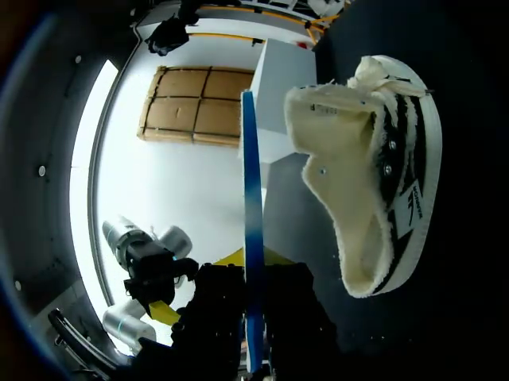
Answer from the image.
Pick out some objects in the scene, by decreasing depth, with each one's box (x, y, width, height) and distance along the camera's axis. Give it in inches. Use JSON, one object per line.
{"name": "brown cardboard box", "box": [138, 67, 115, 79], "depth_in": 52.3}
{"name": "white box", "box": [251, 40, 66, 124], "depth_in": 12.7}

